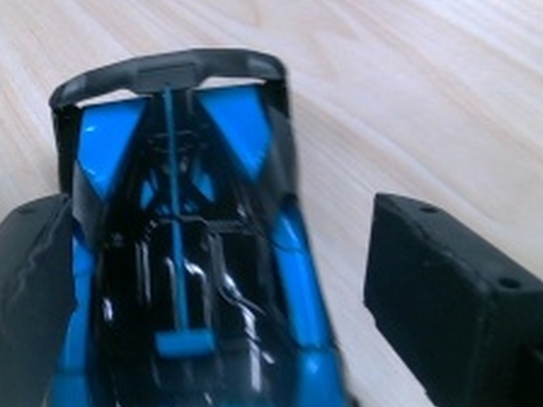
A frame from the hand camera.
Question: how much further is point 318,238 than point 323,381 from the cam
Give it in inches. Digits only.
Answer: 2.0

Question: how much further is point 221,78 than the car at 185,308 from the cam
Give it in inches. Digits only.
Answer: 1.7

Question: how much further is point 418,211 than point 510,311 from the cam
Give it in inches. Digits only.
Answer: 0.8

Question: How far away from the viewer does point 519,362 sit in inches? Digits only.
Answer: 2.9

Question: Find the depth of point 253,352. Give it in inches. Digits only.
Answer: 4.3

